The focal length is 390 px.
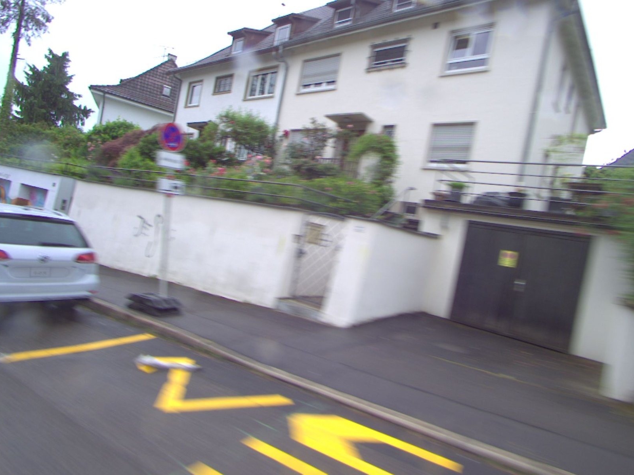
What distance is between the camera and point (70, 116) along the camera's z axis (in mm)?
36125

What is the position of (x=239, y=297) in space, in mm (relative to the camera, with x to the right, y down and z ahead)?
(-1566, 1169, 7963)

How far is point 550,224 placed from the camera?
7.26 meters

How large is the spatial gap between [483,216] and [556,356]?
2.88 m

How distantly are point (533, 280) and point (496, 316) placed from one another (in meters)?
0.97

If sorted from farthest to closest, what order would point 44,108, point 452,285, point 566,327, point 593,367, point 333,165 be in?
point 44,108 → point 333,165 → point 452,285 → point 566,327 → point 593,367

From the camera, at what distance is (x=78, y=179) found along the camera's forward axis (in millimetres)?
13473

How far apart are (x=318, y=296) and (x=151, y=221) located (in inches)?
188

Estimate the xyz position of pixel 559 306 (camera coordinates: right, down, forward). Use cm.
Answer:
(445, 122, 702)

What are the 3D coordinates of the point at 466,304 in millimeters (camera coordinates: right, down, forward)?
(3119, 1333, 8021)

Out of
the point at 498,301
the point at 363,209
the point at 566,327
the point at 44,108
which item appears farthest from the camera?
the point at 44,108

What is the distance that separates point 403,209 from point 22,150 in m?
16.1

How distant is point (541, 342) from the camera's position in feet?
23.4

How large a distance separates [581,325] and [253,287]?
6.07 metres

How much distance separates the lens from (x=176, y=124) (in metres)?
5.82

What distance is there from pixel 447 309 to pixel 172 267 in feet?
20.8

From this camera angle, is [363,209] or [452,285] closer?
[452,285]

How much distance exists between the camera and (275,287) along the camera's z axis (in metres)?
7.53

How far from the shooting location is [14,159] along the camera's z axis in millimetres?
16115

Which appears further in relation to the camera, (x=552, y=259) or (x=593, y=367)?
(x=552, y=259)

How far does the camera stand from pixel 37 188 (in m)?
14.6

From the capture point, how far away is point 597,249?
6.81 meters
